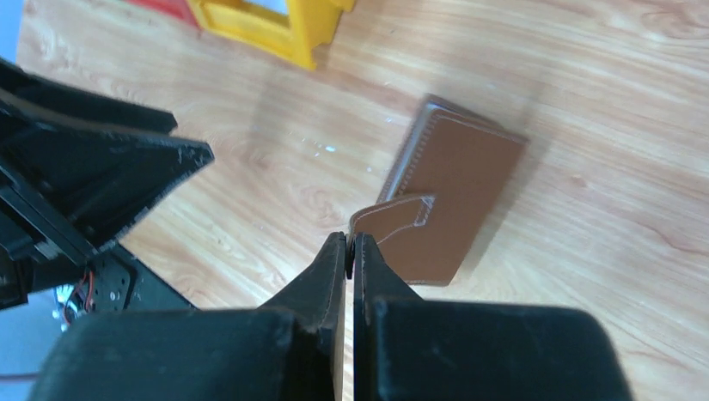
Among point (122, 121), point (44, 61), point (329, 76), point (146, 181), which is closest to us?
point (146, 181)

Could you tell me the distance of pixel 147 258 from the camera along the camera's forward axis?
0.41m

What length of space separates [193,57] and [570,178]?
34.5cm

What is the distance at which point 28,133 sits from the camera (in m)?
0.14

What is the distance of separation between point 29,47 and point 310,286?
0.63 meters

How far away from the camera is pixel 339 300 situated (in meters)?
0.08

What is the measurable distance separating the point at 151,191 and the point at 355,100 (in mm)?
161

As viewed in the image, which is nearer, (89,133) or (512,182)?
(89,133)

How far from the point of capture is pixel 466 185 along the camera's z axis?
0.666 feet

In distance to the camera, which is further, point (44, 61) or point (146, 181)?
point (44, 61)

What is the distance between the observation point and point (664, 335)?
21.5cm

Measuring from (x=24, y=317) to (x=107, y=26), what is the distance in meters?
0.42

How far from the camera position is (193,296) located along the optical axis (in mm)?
383

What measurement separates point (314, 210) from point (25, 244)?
189 millimetres

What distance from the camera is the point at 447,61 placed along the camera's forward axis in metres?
0.26

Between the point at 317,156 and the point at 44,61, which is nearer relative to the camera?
the point at 317,156

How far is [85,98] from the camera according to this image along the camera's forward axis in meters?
0.20

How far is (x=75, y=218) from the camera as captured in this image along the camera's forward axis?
166mm

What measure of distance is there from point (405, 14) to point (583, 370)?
27.9cm

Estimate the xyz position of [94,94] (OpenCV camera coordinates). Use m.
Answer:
(-0.152, -0.062, 0.210)

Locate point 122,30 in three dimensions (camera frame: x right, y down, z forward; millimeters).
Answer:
(-260, -190, 403)

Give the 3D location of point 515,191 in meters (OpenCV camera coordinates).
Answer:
(0.106, -0.006, 0.243)

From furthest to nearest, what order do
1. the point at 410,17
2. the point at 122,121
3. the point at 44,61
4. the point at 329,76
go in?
the point at 44,61
the point at 329,76
the point at 410,17
the point at 122,121
